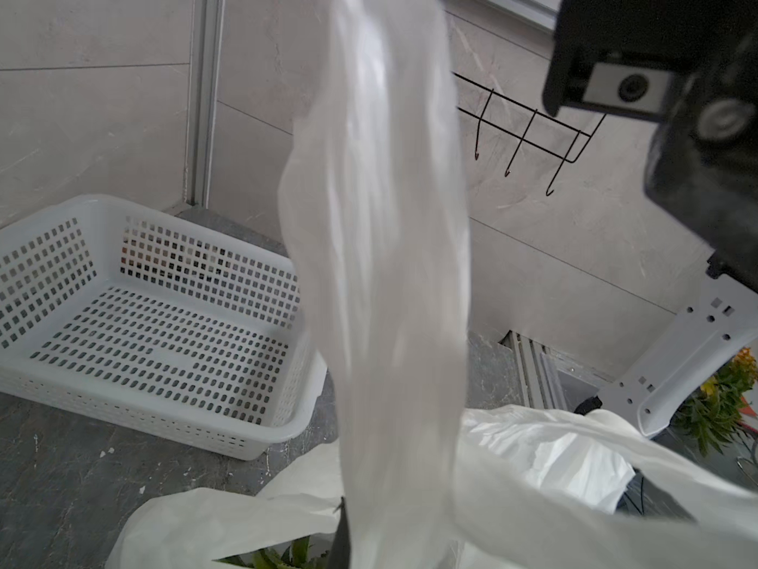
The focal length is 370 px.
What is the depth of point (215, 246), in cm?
49.6
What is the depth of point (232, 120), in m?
0.70
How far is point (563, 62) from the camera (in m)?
0.08
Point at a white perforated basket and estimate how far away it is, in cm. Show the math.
Location: (110, 312)
Edges: (81, 413), (141, 206)
Span in pixels = √((141 - 81)² + (413 - 206)²) = 216 px
Actual span ≈ 25.2 cm
Distance = focal length × actual span / span in pixels = 370 × 25.2 / 216 = 43.2 cm
